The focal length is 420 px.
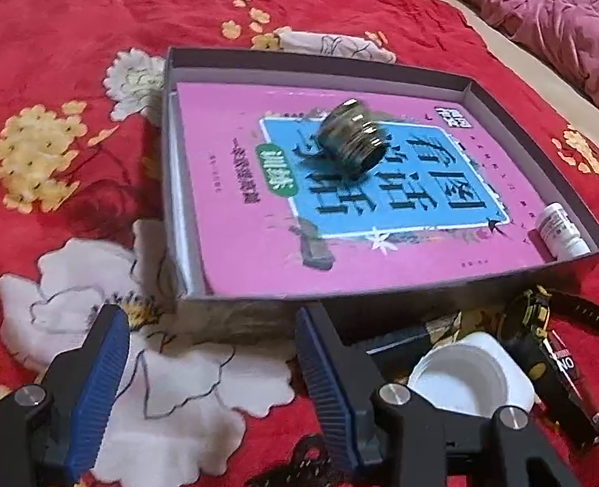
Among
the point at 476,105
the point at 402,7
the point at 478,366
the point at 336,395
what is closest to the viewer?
the point at 336,395

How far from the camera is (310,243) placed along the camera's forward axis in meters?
0.223

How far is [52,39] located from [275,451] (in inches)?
14.86

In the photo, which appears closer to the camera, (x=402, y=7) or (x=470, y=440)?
(x=470, y=440)

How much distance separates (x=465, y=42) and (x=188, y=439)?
0.619 meters

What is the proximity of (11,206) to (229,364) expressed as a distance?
156 mm

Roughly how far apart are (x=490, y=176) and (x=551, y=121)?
0.806ft

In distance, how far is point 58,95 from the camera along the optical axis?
0.822 ft

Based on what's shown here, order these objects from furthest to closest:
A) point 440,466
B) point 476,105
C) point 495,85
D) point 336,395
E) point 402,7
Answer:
1. point 402,7
2. point 495,85
3. point 476,105
4. point 336,395
5. point 440,466

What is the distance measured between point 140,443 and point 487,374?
5.99 inches

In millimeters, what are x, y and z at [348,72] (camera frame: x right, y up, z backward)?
(47, 146, -341)

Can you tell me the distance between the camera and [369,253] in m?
0.230

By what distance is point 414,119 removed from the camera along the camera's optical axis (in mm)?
346

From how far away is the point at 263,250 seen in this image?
21.2 cm

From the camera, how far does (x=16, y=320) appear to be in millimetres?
137

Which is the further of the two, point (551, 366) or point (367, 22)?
point (367, 22)

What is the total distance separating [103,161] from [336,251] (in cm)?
14.6

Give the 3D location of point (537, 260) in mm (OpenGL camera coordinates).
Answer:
(170, -15, -262)

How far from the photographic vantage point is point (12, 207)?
0.200 metres

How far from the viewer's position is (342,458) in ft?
0.249

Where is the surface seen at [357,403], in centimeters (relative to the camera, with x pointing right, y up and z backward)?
(1.3, -3.3, -8.2)

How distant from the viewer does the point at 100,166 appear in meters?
0.223

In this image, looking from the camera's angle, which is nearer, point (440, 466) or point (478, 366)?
point (440, 466)
